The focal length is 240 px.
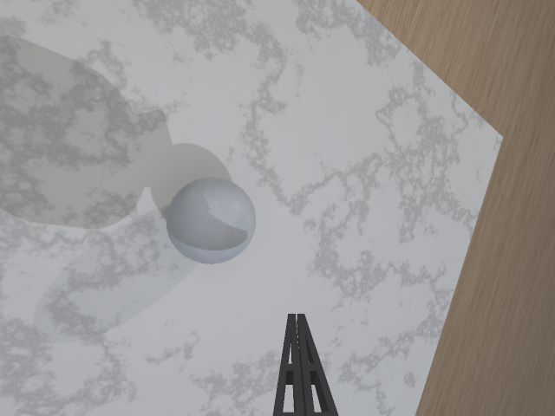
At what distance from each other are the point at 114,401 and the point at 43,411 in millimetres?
44

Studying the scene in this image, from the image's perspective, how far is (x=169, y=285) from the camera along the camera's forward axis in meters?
0.202

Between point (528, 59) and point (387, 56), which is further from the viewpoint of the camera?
point (528, 59)

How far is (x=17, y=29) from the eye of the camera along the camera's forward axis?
152mm

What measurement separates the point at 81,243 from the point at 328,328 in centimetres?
24.8

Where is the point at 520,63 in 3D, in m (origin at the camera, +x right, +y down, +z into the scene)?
(1.800, -1.069, 1.782)

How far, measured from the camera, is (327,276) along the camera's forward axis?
26.5 centimetres

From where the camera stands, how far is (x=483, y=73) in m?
1.621

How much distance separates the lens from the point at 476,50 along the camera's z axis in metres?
1.571

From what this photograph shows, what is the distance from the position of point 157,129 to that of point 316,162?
147mm

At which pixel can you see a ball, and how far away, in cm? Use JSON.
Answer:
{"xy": [211, 220], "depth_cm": 14.8}

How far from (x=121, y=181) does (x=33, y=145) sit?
0.178 ft

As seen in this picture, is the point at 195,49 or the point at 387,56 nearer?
the point at 195,49

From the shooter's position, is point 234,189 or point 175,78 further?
point 175,78

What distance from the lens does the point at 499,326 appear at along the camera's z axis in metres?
2.023

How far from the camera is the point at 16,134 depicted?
0.156m

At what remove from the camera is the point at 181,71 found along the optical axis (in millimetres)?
190

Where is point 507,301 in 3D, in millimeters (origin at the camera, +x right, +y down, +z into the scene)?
(1946, 788, 2035)
